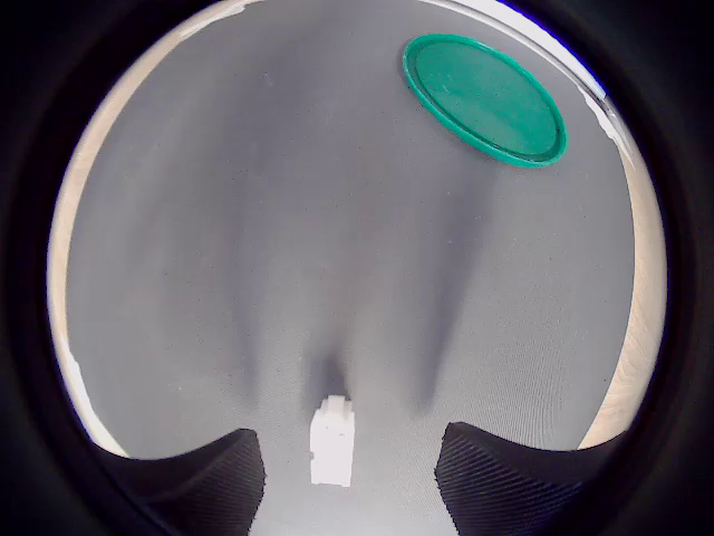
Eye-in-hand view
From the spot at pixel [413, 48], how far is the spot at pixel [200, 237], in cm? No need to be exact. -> 12 centimetres
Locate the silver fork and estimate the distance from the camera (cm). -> Not in the image
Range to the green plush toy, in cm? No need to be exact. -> Not in frame
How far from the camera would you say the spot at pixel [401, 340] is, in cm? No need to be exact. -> 10 centimetres
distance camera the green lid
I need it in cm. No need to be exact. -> 10 centimetres
